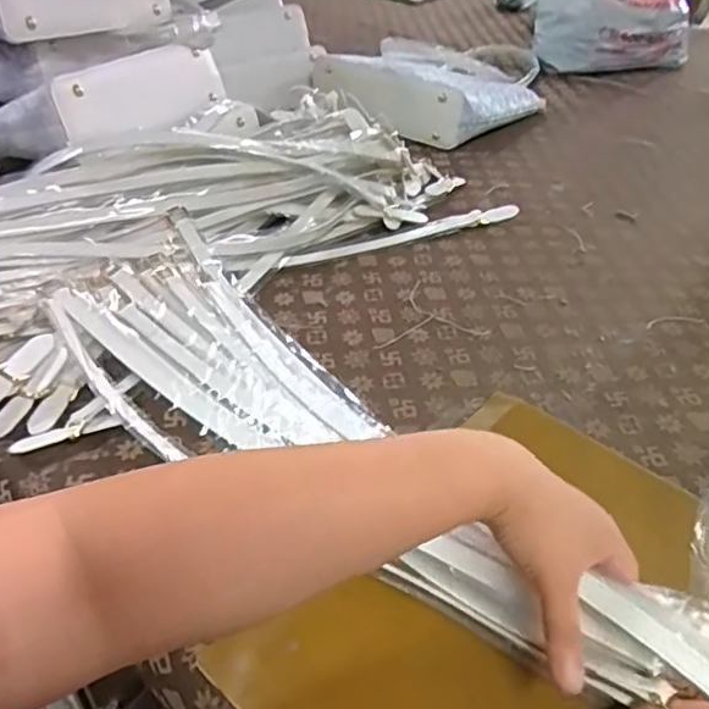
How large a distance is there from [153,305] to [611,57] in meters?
1.12

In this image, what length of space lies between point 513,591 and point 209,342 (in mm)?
339

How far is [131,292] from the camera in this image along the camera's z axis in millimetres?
638

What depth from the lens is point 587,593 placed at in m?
0.38

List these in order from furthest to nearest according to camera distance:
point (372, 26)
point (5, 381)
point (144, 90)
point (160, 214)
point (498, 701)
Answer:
point (372, 26)
point (144, 90)
point (160, 214)
point (5, 381)
point (498, 701)

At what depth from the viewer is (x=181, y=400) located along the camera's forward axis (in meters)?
0.57

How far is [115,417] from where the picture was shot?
1.783 feet

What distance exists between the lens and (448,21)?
1.80m

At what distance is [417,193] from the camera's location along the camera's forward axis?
0.89m

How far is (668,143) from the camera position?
3.562 ft

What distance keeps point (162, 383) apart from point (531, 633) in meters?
0.35

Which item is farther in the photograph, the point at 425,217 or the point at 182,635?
the point at 425,217

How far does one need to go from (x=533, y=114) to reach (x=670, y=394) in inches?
26.88

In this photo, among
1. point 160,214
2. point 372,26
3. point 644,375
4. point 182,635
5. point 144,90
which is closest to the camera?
point 182,635

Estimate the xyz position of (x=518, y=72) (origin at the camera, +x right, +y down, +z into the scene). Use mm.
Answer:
(333, -574, 1399)

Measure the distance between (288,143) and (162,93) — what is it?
17.4 cm

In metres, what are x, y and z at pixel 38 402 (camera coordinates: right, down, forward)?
(-0.257, 0.039, 0.557)

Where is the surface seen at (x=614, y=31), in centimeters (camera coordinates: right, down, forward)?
(49.1, -61.1, 129.8)

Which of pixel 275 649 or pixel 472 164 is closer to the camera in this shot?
pixel 275 649

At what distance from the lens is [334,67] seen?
1.09 m

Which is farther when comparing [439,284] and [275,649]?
[439,284]

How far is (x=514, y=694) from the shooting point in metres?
0.38

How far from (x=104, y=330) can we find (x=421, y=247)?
369 mm
